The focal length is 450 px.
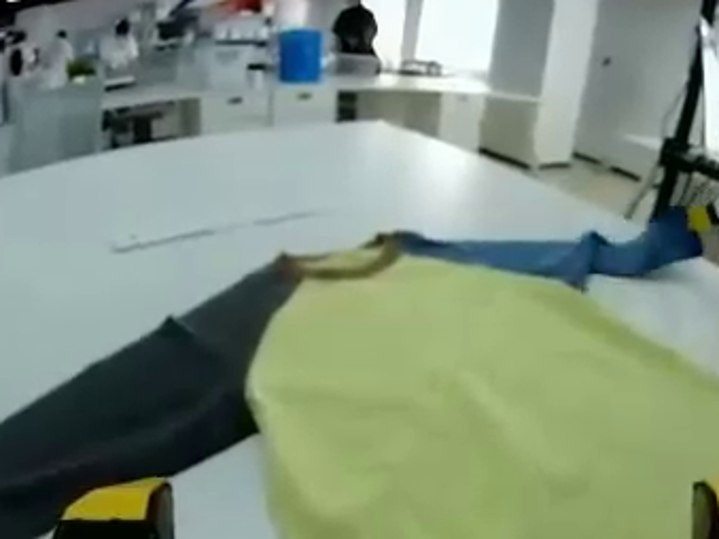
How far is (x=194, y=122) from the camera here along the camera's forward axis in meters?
2.328

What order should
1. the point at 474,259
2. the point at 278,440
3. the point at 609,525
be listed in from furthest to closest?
the point at 474,259
the point at 278,440
the point at 609,525

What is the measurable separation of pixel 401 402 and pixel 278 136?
85.1 cm

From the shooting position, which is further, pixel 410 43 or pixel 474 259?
pixel 410 43

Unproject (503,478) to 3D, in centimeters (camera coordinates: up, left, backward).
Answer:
(-11.7, -7.8, -22.4)

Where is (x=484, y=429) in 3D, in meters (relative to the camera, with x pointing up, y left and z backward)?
(-0.099, -0.075, -0.258)

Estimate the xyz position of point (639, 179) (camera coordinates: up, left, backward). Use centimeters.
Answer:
(104.8, -302.0, -419.7)

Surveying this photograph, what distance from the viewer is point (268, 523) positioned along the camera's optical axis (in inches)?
7.92

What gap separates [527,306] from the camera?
387 mm

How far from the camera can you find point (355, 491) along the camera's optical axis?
0.717ft

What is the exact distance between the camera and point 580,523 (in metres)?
0.192

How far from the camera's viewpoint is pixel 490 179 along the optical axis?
78.8cm

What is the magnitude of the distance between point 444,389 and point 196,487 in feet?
0.561

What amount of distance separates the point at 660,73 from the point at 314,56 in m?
3.704

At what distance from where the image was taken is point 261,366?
304 mm

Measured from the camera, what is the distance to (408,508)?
0.209 m

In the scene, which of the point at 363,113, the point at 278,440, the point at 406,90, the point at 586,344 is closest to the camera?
the point at 278,440

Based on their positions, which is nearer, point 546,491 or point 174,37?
point 546,491

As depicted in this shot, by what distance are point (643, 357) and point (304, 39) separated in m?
2.663

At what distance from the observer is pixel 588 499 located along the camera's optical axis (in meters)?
0.205

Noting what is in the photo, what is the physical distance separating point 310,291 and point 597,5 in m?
5.103

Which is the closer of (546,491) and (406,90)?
(546,491)

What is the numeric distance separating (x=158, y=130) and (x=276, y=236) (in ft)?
13.778
